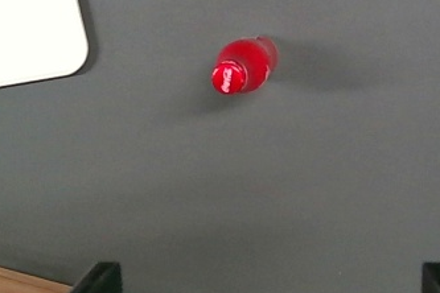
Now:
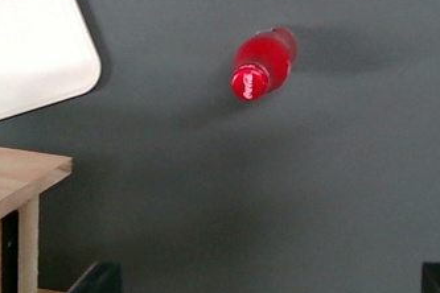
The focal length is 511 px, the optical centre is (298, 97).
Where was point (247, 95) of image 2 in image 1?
[225, 89]
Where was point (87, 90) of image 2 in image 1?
[72, 72]
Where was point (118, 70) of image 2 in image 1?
[105, 57]
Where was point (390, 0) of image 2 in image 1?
[370, 26]
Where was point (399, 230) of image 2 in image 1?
[353, 246]
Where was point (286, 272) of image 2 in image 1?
[238, 275]
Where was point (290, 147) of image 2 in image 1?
[258, 152]
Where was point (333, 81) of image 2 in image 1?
[308, 94]
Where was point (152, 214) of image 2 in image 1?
[116, 202]
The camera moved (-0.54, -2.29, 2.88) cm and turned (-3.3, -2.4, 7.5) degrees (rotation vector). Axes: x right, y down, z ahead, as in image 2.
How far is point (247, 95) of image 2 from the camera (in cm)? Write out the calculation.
In image 1: (225, 89)
Lens distortion: small
Corrected for the turn = (225, 89) rotated by (3.3, 2.4, -7.5) degrees = (244, 68)
Disparity in y = 68 − 95 = -27 px
Pixels from centre = 68 − 97 = -29 px
Depth = (focal length × move down − pixels from centre × move ahead) / disparity = (511 × (-2.29) − (-29) × 2.88) / (-27) = (-1170.19 − (-83.52)) / (-27) = -1086.67 / (-27) = 40.2 cm
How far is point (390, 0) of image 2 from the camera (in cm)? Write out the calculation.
In image 1: (370, 26)
Lens distortion: small
Corrected for the turn = (370, 26) rotated by (3.3, 2.4, -7.5) degrees = (381, -15)
Disparity in y = -15 − 0 = -15 px
Pixels from centre = -15 − 97 = -112 px
Depth = (focal length × move down − pixels from centre × move ahead) / disparity = (511 × (-2.29) − (-112) × 2.88) / (-15) = (-1170.19 − (-322.56)) / (-15) = -847.63 / (-15) = 56.5 cm
